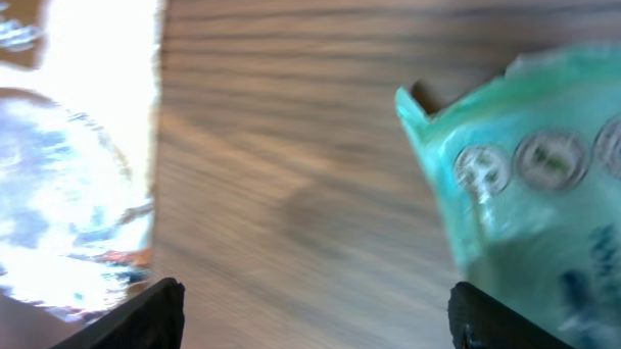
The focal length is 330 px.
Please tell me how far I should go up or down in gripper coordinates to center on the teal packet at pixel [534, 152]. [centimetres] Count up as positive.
3.8
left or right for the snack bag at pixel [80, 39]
left
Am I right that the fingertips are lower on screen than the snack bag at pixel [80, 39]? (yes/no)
Yes.
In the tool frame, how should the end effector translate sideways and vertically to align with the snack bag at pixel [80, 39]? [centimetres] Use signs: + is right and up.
-10.4, 6.6
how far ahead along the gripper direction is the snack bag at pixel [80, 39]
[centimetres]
7.9
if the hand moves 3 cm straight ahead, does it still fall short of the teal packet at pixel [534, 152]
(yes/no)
No.
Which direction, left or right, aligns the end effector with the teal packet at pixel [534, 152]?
right
